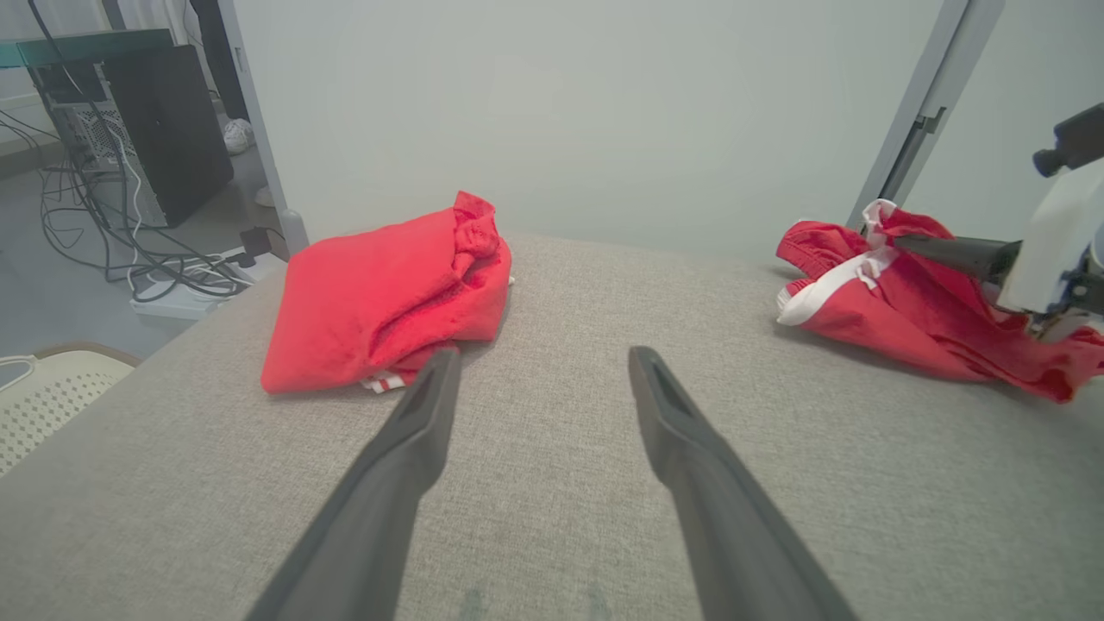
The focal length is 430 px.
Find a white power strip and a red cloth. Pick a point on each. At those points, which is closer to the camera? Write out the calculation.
White power strip: at (182, 304), depth ≈ 94.2 cm
Red cloth: at (397, 287), depth ≈ 23.7 cm
Comparison: 23.7 < 94.2
Answer: red cloth
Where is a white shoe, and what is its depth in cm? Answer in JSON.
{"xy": [239, 139], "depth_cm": 175.5}
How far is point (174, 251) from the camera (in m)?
1.159
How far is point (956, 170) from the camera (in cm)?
58.6
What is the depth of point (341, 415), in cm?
22.9
